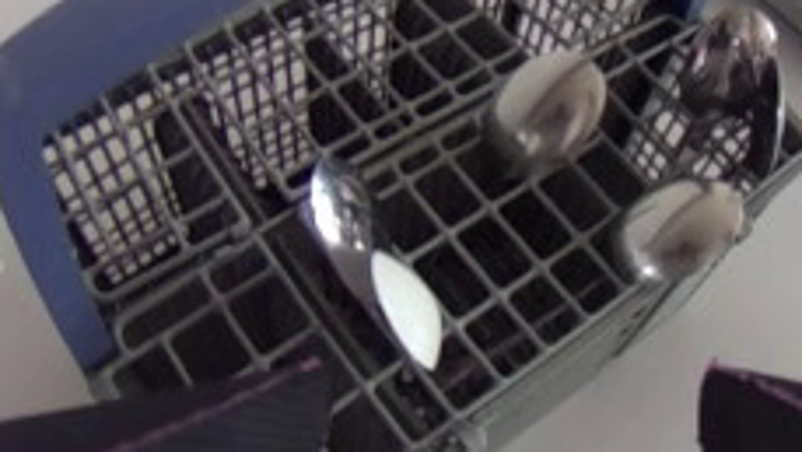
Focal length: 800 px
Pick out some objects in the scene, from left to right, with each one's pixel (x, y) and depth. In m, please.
1. metal spoon: [551, 106]; 0.213 m
2. metal spoon: [681, 226]; 0.207 m
3. metal spoon: [733, 64]; 0.229 m

